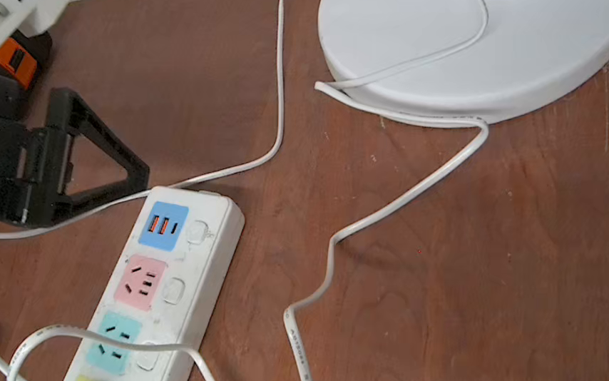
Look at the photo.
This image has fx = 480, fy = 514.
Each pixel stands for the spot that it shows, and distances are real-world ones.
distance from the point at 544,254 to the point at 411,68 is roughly 13.8 centimeters
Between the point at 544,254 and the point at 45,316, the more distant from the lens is the point at 45,316.
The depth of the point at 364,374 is 28.6 centimeters.
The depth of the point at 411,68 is 34.2 centimeters.
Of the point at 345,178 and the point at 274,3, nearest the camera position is the point at 345,178.
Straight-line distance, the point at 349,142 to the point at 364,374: 15.7 centimeters.
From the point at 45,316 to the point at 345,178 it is 27.2 centimeters.
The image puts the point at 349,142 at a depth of 36.8 centimeters.
